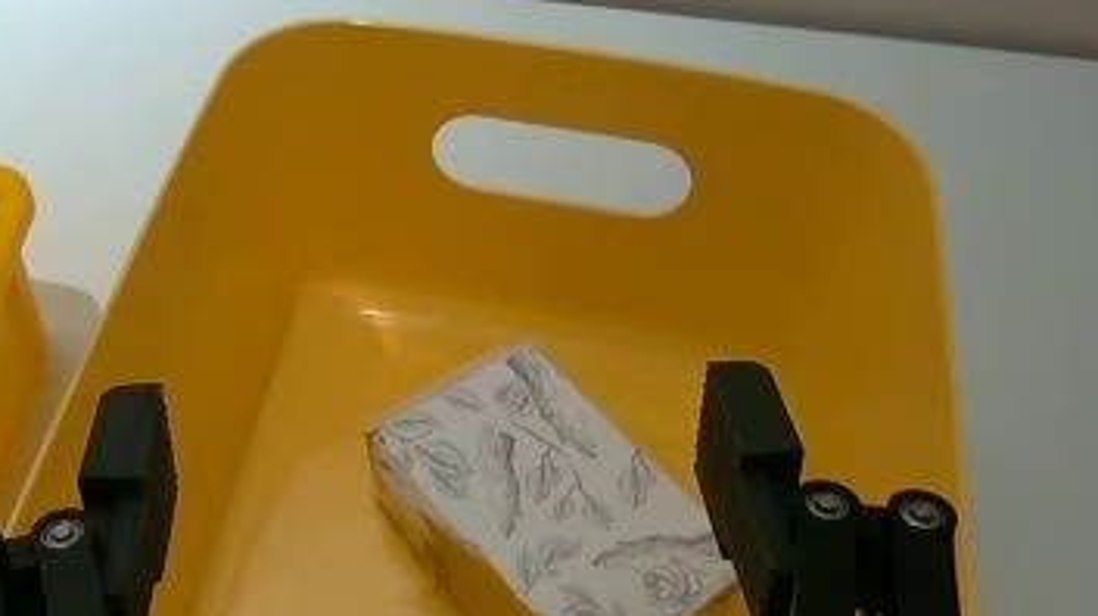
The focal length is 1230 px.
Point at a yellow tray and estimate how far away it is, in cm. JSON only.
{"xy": [315, 272], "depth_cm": 43.8}
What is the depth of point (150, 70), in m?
0.526
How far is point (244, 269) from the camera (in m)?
0.386
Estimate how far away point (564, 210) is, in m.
0.404
